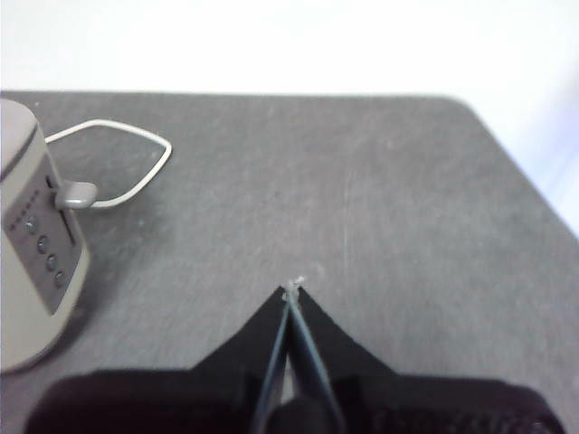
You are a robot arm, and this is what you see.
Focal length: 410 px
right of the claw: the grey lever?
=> No
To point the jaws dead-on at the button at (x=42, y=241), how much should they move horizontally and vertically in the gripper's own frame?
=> Left by 19.1 cm, down by 5.8 cm
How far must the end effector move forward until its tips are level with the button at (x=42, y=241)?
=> 16.6 cm
